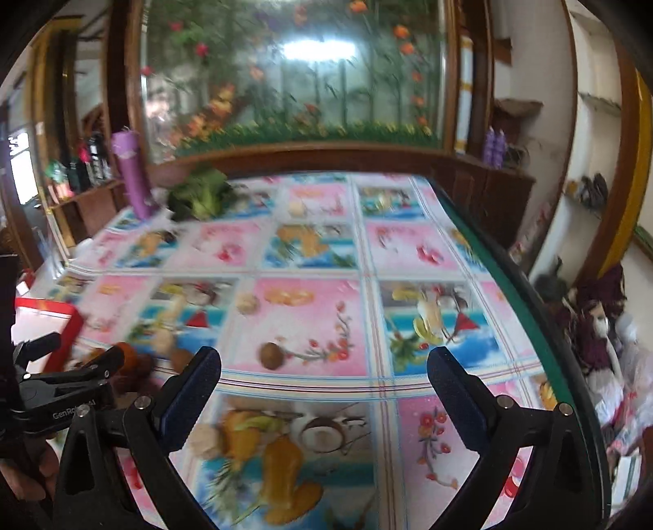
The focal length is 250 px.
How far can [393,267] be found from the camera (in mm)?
318

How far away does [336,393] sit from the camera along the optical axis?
187mm

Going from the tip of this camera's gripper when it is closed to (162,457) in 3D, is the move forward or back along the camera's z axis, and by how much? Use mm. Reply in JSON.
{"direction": "back", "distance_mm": 88}

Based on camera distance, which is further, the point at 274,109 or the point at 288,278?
the point at 274,109

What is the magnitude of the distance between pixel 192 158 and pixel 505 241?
195.8cm

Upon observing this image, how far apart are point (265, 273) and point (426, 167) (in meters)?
1.25

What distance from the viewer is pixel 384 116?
114.3 centimetres

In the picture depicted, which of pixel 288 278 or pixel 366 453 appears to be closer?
pixel 366 453

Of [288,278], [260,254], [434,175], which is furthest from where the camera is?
[434,175]

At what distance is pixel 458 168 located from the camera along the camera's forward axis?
1175 millimetres

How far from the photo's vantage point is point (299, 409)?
176 mm

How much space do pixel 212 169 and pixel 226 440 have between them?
45.8cm

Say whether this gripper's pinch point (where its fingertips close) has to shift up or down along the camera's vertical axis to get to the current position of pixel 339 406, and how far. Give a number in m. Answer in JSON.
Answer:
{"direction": "down", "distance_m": 0.066}

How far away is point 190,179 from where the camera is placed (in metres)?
0.39

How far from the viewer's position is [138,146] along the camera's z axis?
39.7 centimetres

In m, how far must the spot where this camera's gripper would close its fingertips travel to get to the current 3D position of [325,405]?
0.08

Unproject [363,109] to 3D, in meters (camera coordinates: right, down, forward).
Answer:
(0.210, -0.890, 1.122)

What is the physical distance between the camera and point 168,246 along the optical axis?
372 millimetres

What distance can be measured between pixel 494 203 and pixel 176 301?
1533 mm

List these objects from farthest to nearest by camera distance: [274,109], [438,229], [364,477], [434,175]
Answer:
[434,175] → [274,109] → [438,229] → [364,477]

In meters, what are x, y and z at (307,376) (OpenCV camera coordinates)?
(-0.013, 0.085, 0.201)

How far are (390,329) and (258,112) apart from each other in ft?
4.39

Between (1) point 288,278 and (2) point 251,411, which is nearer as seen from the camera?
(2) point 251,411

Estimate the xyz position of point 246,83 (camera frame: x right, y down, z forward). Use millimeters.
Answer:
(-404, -1001, 983)

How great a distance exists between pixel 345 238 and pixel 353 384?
235mm

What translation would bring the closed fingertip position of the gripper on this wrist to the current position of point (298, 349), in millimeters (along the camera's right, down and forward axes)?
(-24, 31, 93)

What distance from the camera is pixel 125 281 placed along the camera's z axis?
0.30 meters
